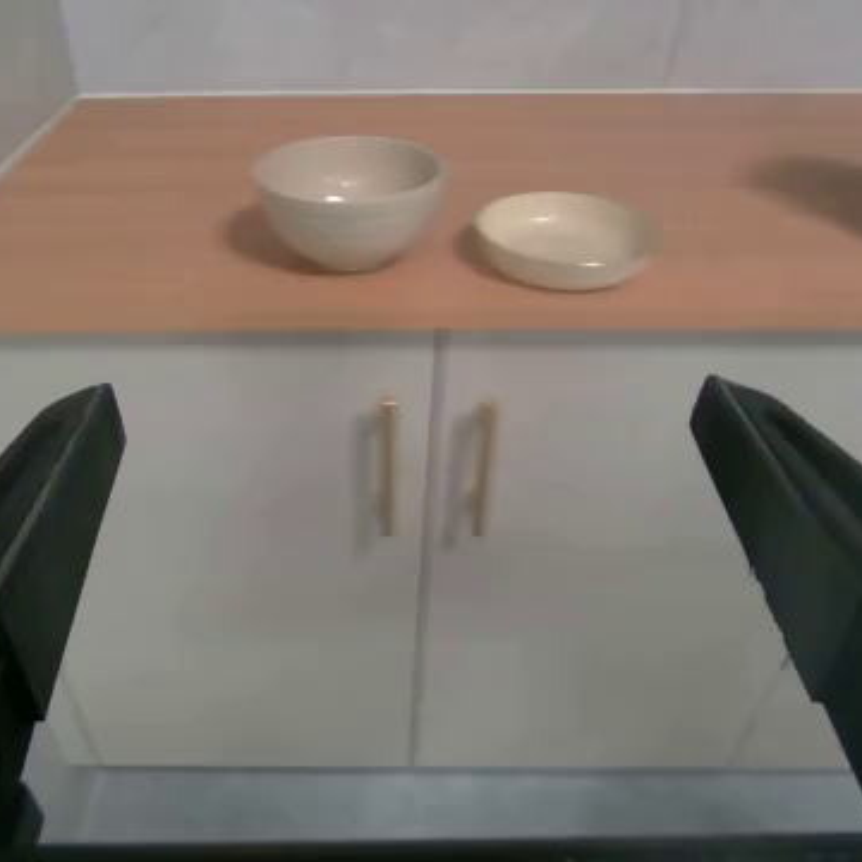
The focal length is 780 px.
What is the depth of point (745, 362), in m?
0.590
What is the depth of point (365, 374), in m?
0.599
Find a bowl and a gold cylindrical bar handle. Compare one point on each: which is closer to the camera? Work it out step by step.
Bowl: at (353, 219), depth: about 53.3 cm
Gold cylindrical bar handle: at (487, 405), depth: about 61.5 cm
Comparison: 53.3 < 61.5
Closer: bowl
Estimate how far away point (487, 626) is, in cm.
80.5
